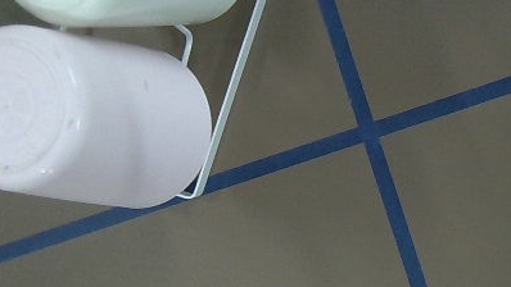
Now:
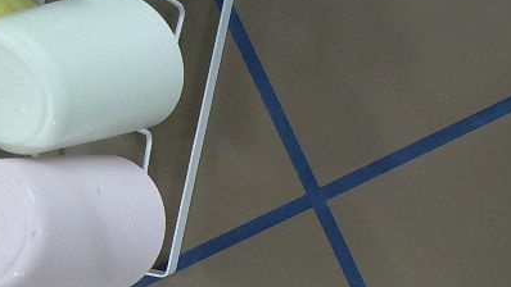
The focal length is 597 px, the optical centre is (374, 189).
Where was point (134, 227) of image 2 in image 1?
[178, 134]
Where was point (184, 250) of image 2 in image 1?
[213, 172]
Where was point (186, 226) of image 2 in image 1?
[219, 146]
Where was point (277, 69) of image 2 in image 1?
out of view
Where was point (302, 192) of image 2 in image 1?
[353, 124]
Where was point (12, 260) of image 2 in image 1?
[41, 152]
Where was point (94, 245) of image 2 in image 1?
[134, 148]
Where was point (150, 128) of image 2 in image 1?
[195, 27]
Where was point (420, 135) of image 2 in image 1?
[494, 76]
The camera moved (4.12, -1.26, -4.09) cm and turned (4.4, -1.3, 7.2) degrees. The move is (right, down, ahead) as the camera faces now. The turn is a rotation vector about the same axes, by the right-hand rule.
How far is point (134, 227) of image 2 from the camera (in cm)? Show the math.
In image 1: (178, 134)
Lens distortion: small
With the camera's turn undone = (178, 134) rotated by (-4.4, 1.3, -7.2) degrees = (191, 204)
Shift in x = 191 - 134 = 57 px
Pixels from centre = 191 - 374 = -183 px
Depth = (focal length * move right - pixels from centre * move ahead) / shift = (597 * 4.12 - (-183) * (-4.09)) / 57 = (2459.64 - 748.47) / 57 = 1711.17 / 57 = 30.0 cm
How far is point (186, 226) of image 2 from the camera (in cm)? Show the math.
In image 1: (219, 146)
Lens distortion: small
With the camera's turn undone = (219, 146) rotated by (-4.4, 1.3, -7.2) degrees = (232, 211)
Shift in x = 232 - 186 = 46 px
Pixels from centre = 232 - 374 = -142 px
Depth = (focal length * move right - pixels from centre * move ahead) / shift = (597 * 4.12 - (-142) * (-4.09)) / 46 = (2459.64 - 580.78) / 46 = 1878.86 / 46 = 40.8 cm
